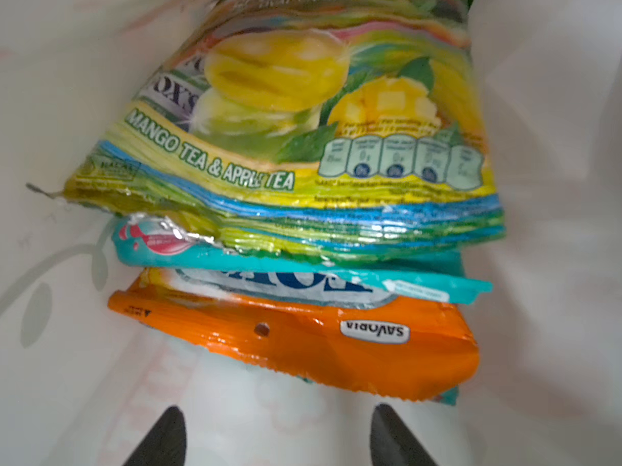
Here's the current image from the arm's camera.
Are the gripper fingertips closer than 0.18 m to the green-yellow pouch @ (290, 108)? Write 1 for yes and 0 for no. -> 1
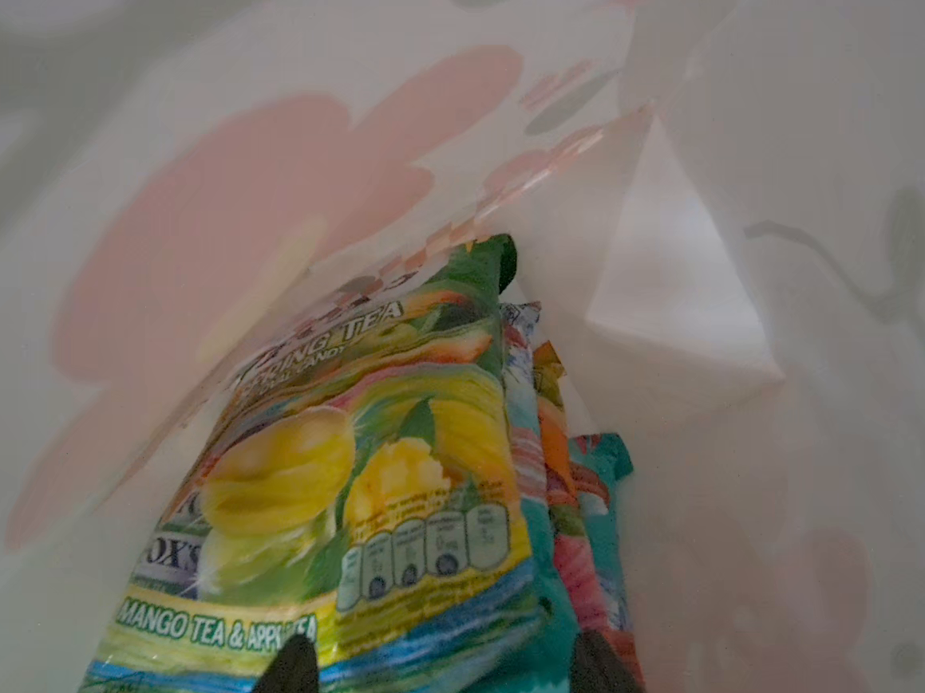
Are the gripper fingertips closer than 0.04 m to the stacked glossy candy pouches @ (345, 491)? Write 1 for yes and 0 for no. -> 0
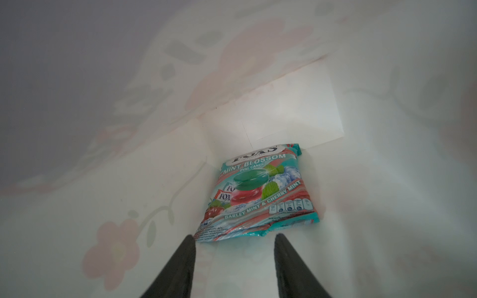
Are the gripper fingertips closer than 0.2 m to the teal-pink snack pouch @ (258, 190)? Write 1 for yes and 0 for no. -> 1
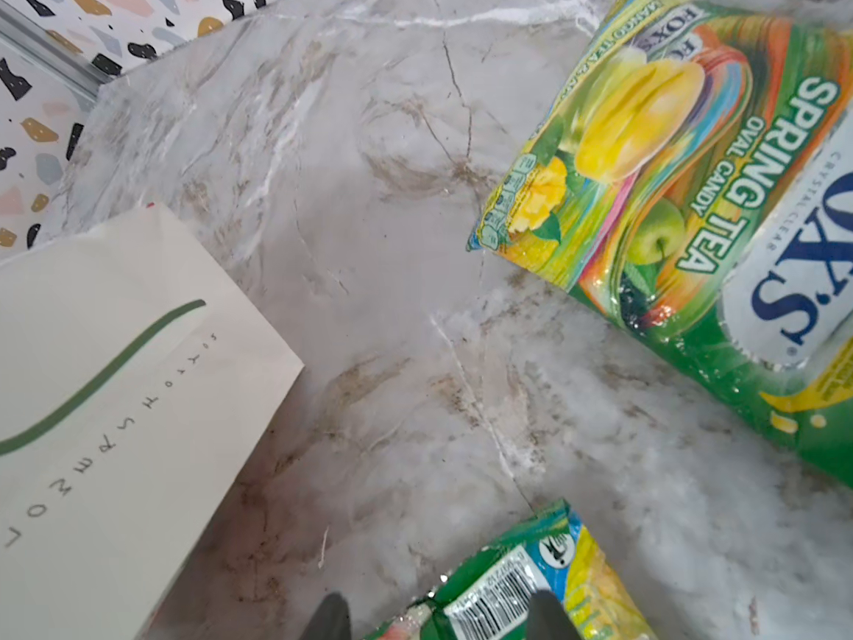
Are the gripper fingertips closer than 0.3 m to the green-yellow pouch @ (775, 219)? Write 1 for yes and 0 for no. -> 1
